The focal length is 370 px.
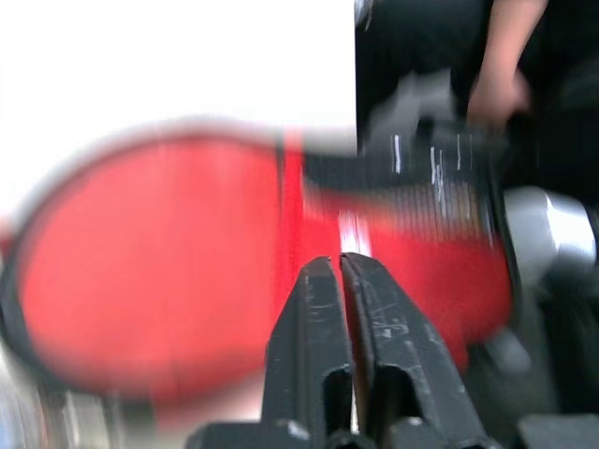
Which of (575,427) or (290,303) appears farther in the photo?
(290,303)

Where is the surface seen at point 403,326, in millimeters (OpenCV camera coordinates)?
(19, 18, 67)

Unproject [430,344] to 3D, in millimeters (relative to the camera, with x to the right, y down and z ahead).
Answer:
(23, 21, 64)

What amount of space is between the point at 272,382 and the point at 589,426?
46 millimetres

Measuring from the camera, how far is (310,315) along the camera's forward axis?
70 mm

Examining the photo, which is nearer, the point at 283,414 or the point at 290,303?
the point at 283,414

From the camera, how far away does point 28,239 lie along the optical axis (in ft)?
0.65

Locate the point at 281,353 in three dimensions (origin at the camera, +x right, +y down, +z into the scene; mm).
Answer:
(-3, 22, 65)

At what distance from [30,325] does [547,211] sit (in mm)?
378

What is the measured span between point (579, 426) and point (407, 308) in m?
0.03

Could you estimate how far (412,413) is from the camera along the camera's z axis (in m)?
0.06

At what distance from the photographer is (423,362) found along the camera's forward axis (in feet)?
0.20

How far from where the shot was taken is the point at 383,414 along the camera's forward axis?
0.207 ft

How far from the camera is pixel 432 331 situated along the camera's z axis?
0.218 feet

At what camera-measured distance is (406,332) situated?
0.215 ft

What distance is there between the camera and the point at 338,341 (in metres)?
0.06

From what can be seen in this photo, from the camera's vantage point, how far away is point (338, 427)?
6.2 cm
